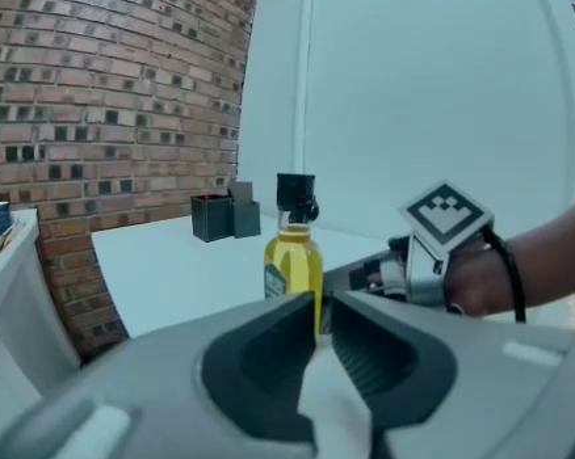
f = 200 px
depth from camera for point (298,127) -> 66.5 centimeters
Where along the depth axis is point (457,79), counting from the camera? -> 33.5 centimeters
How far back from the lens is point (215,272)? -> 40.2 centimeters
